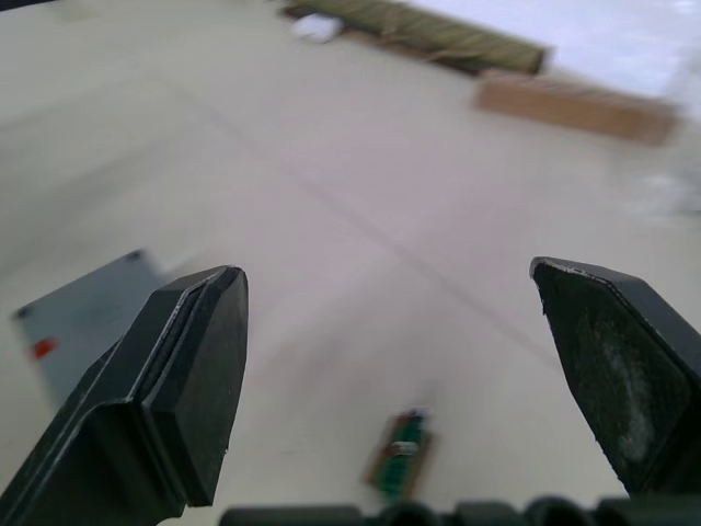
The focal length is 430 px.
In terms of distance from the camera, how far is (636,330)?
0.066 m

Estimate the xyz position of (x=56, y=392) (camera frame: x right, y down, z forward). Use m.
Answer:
(-0.140, 0.062, 0.199)

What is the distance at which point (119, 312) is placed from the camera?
9.01 inches

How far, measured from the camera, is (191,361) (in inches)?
2.50

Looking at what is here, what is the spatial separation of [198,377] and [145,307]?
0.016 metres

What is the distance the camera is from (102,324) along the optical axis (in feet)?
0.733

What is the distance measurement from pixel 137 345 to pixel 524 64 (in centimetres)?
55.6

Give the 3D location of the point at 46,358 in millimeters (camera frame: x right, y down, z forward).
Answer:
(-152, 48, 208)

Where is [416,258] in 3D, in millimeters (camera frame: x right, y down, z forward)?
(48, -2, 329)

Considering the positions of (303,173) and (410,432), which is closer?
(410,432)

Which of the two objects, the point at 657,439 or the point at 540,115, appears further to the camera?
the point at 540,115

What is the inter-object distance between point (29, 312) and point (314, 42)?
19.55 inches

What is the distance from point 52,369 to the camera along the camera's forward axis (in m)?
0.206

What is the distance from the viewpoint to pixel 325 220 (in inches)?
13.84

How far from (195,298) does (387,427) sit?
19.6 centimetres

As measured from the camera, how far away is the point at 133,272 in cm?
24.3

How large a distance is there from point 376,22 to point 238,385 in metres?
0.599

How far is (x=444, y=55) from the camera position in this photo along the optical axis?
1.754 feet

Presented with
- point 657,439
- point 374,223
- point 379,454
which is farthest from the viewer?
point 374,223

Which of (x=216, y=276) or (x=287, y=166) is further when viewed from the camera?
(x=287, y=166)

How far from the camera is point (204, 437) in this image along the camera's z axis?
0.067 metres

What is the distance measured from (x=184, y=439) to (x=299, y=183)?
336 millimetres

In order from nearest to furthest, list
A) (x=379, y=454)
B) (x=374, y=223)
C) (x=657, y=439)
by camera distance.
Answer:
(x=657, y=439)
(x=379, y=454)
(x=374, y=223)
